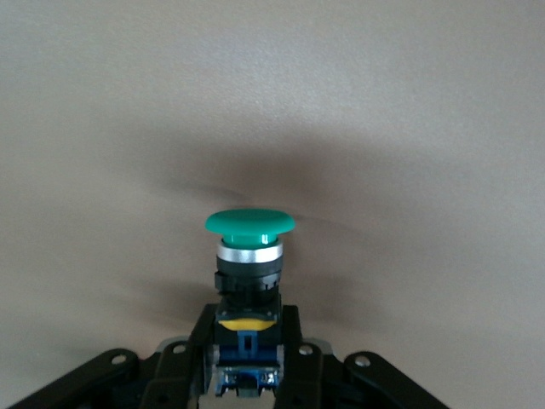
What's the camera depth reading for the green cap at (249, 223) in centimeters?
As far as I can tell, the green cap at (249, 223) is 13.7 centimeters from the camera.
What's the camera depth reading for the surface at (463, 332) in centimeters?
As far as I can tell, the surface at (463, 332) is 17.8 centimeters from the camera.
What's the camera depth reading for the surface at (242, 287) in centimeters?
As far as I can tell, the surface at (242, 287) is 13.6 centimeters from the camera.
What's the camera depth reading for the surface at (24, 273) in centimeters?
As far as I can tell, the surface at (24, 273) is 19.1 centimeters from the camera.
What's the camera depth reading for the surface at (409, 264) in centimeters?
As far as I can tell, the surface at (409, 264) is 17.2 centimeters from the camera.
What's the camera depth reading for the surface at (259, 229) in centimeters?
As far as I can tell, the surface at (259, 229) is 13.6 centimeters from the camera.
